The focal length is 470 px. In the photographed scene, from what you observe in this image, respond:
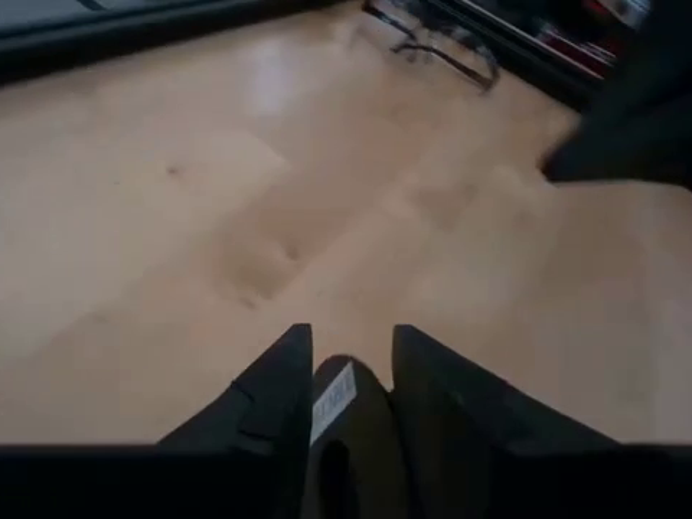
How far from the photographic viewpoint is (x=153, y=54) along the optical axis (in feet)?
0.936

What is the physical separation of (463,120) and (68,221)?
30.6cm

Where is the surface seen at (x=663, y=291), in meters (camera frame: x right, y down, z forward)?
(0.207, 0.021, 0.320)

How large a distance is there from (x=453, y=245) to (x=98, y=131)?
0.196 metres

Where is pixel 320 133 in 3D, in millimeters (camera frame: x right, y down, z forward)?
(-16, -79, 294)

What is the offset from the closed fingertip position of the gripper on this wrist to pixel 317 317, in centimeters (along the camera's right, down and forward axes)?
(-1.3, 0.5, 8.8)

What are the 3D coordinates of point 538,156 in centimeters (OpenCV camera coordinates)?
(15.5, -8.4, 39.2)

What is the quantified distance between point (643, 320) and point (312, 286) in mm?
209

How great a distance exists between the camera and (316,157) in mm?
275

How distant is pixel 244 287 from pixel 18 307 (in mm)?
82

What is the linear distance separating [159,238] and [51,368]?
6.9cm

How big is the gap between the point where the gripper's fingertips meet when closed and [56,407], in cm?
9.7

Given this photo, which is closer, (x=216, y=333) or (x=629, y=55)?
(x=216, y=333)

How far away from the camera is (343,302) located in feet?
0.687

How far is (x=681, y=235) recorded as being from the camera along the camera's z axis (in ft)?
1.272

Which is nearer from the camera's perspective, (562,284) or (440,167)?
(562,284)

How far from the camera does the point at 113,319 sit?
6.36 inches

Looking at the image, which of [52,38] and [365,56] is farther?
[365,56]

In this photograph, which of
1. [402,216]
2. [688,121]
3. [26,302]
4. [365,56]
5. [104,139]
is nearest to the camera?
[26,302]

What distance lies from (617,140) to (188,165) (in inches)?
7.41

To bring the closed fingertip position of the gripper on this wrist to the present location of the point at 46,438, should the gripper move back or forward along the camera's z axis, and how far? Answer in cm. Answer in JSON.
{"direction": "forward", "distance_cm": 1.9}

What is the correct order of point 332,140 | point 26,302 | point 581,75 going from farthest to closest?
1. point 581,75
2. point 332,140
3. point 26,302

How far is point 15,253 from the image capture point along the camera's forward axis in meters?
0.164

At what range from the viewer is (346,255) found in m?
0.230

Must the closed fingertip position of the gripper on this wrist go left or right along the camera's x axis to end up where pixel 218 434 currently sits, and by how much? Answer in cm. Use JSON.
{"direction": "left", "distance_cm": 1.7}

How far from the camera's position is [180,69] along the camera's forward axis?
0.938 feet

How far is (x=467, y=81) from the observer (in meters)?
0.448
